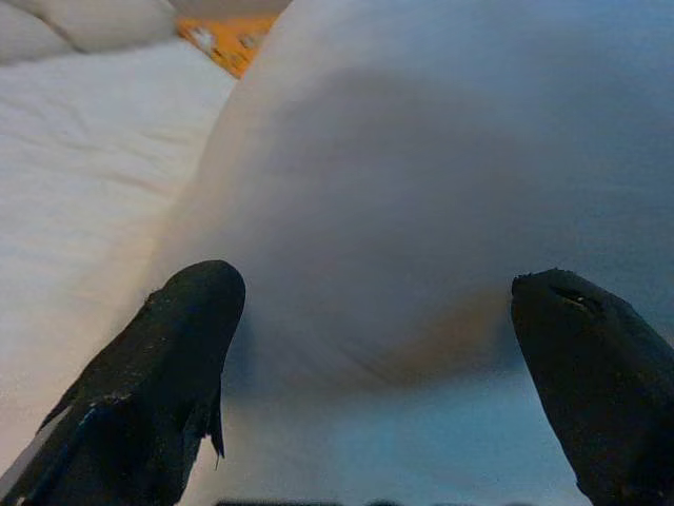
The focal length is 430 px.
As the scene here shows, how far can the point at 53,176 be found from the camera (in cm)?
55.3

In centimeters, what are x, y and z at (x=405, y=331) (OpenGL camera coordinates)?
(1.6, -1.8, -10.7)

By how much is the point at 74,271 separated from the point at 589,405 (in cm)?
46.7

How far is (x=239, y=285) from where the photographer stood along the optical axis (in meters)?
0.105

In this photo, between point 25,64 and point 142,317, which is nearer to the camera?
point 142,317

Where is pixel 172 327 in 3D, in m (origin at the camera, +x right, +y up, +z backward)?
(-0.027, -0.011, -0.071)

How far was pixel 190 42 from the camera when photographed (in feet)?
3.073

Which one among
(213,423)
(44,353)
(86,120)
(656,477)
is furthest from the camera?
(86,120)

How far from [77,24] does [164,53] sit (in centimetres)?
17.7

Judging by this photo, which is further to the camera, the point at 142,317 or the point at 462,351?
the point at 462,351

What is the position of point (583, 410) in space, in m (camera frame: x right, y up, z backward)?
(0.043, -0.027, -0.075)

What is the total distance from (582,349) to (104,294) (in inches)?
16.66

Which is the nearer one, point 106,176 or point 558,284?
point 558,284

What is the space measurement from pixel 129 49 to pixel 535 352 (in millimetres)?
1046

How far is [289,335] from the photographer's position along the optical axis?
0.113m

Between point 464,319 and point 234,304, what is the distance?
5.4 cm

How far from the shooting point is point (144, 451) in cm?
6.2

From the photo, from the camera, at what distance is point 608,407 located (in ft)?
0.228

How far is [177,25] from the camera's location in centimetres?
96.5

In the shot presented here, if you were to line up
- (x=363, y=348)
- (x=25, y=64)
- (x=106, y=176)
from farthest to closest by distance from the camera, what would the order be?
(x=25, y=64)
(x=106, y=176)
(x=363, y=348)

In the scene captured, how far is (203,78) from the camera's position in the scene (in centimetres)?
82.8

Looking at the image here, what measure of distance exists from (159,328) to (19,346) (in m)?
0.377

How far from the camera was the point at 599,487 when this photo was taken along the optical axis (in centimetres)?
6.9
